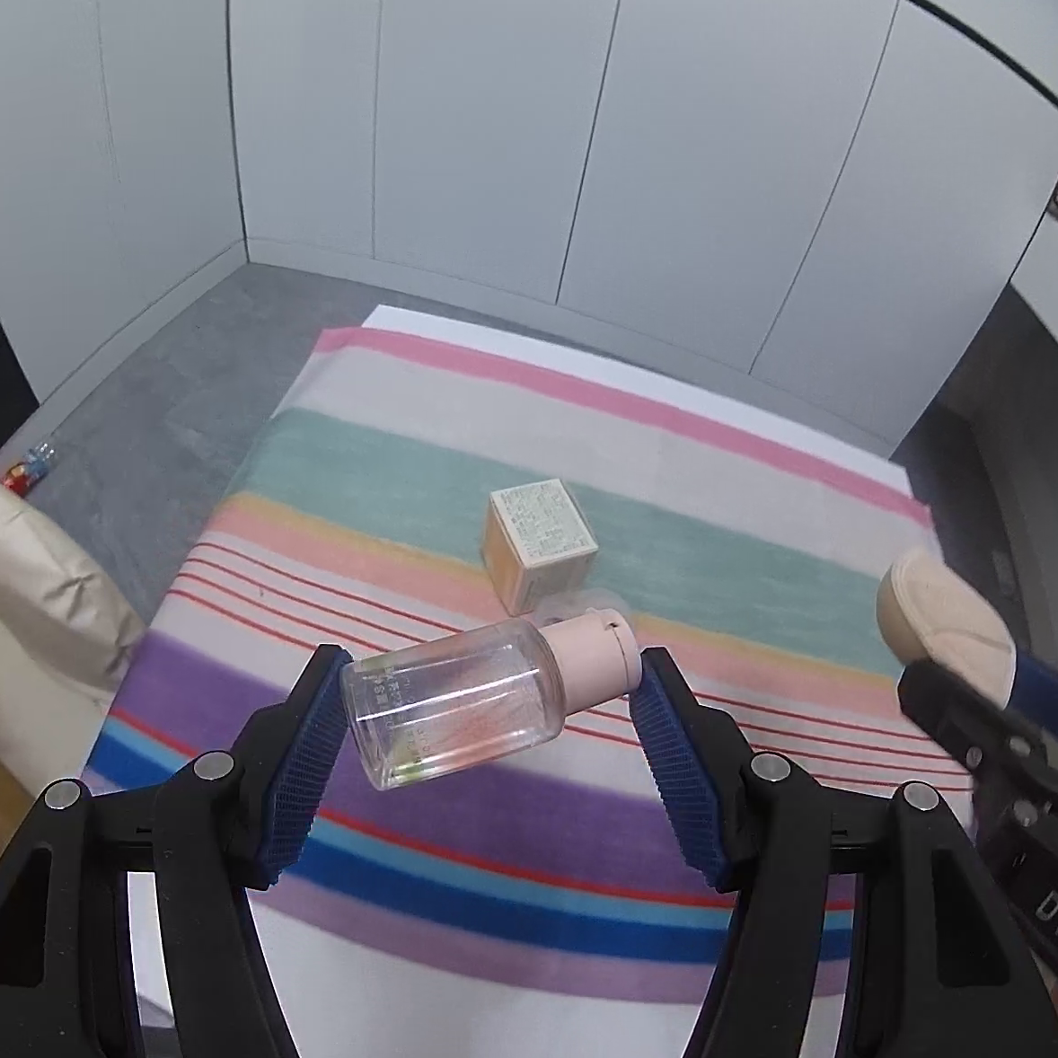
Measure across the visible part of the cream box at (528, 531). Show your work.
True size ≈ 6.3 cm
Edges: (508, 488), (559, 595)
Size in pixels = sqrt((559 - 508)^2 + (595 - 488)^2) = 119 px
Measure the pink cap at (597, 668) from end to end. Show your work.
True size ≈ 1.9 cm
Edges: (579, 615), (609, 700)
Size in pixels = sqrt((609 - 579)^2 + (700 - 615)^2) = 90 px
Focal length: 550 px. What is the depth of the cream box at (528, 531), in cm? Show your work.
Depth = focal length * true size / size in pixels = 550 * 6.3 / 119 = 29.1 cm
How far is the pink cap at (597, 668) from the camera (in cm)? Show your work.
Depth = focal length * true size / size in pixels = 550 * 1.9 / 90 = 11.6 cm
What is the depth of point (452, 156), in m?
0.98
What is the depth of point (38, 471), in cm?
84.4
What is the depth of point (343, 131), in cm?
99.4
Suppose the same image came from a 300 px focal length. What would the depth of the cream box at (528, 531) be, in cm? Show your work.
Depth = focal length * true size / size in pixels = 300 * 6.3 / 119 = 15.9 cm
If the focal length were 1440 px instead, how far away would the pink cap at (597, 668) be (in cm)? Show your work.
Depth = focal length * true size / size in pixels = 1440 * 1.9 / 90 = 30.4 cm
